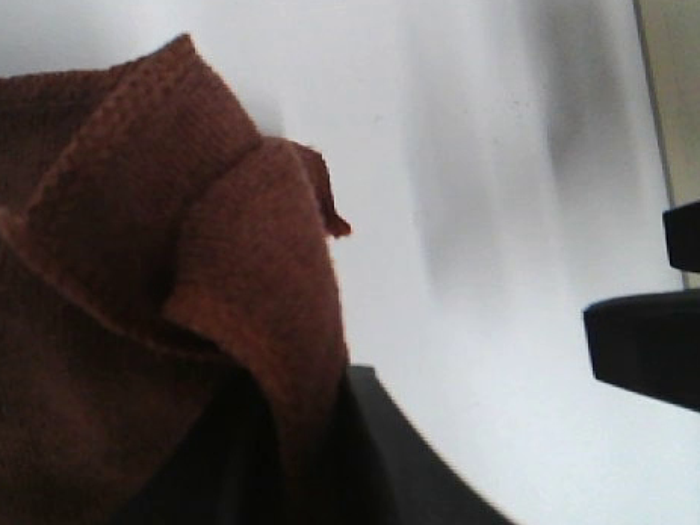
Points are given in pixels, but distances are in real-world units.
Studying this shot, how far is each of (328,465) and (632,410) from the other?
29.6 centimetres

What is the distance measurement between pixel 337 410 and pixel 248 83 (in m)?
0.160

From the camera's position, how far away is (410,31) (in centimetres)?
28.4

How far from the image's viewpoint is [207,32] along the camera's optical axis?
23.4cm

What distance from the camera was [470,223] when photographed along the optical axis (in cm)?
30.0

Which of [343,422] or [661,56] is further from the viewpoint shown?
[661,56]

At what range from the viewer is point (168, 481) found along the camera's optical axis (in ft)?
0.274

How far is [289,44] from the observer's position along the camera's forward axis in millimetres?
251

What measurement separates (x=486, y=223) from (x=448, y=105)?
5.0cm

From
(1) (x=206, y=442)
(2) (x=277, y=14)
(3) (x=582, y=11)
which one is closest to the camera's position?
(1) (x=206, y=442)

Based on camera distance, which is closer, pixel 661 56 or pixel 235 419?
pixel 235 419

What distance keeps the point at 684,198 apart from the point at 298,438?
1.079 feet

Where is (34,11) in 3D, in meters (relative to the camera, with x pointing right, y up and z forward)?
(-0.088, 0.070, 0.201)

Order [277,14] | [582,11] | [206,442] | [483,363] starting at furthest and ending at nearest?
1. [582,11]
2. [483,363]
3. [277,14]
4. [206,442]

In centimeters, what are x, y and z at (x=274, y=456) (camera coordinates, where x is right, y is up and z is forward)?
(-1.0, -2.5, 9.8)

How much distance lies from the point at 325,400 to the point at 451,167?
207 millimetres

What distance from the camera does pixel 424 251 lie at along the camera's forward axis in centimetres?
28.4

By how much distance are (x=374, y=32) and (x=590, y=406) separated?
0.622 ft

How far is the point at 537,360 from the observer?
1.058 feet

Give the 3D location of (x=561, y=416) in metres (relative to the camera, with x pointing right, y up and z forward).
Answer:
(0.090, -0.065, 0.332)

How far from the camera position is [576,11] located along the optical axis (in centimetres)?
34.3

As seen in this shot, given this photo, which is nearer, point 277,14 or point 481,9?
point 277,14

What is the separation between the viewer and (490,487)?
0.304 meters
